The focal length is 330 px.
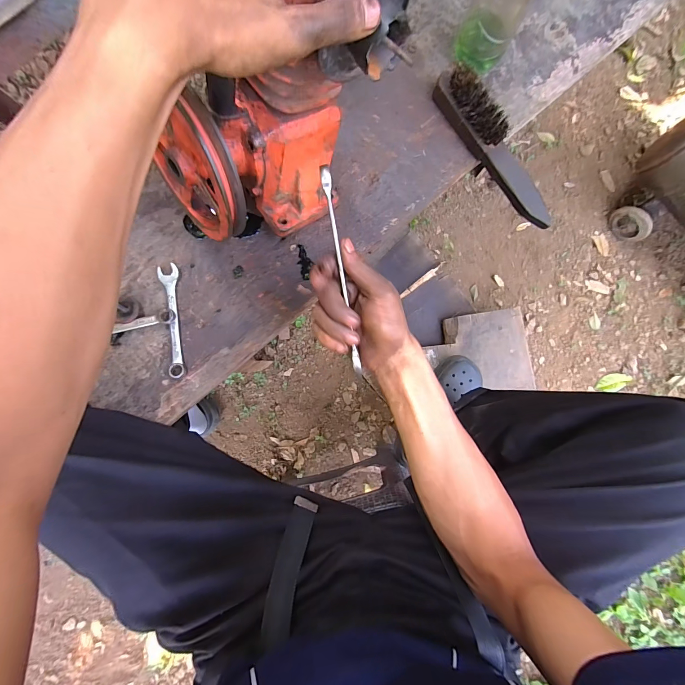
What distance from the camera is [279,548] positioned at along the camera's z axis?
1.284 feet

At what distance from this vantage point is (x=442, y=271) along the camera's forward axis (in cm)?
84.9

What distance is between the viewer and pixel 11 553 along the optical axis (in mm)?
135

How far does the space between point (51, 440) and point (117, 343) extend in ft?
1.00

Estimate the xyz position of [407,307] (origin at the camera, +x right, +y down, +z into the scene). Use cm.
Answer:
(16.4, -8.8, 84.4)

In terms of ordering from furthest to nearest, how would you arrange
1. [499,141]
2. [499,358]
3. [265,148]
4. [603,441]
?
[499,358]
[499,141]
[603,441]
[265,148]

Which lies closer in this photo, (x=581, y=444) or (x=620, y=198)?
(x=581, y=444)

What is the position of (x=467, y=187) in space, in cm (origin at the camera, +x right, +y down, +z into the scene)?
(33.4, -41.5, 89.3)

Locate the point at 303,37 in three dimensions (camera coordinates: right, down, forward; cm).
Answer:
(-2.2, -17.1, 18.8)

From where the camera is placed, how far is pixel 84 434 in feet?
1.08

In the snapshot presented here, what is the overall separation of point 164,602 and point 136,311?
1.056ft

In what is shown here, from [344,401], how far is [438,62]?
68.2cm

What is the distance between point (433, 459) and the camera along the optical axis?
0.33 m

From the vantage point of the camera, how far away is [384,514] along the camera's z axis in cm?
46.5

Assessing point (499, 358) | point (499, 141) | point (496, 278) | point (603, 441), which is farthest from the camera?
point (496, 278)

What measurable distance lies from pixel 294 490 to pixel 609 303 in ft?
3.13

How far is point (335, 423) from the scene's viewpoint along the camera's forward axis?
85.5 cm

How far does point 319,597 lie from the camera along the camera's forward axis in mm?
387

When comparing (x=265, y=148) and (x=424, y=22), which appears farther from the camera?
(x=424, y=22)

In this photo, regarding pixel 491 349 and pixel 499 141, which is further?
pixel 491 349

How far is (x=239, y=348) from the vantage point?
0.43m

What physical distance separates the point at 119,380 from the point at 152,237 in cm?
18.6

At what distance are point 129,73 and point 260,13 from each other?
7.9 cm
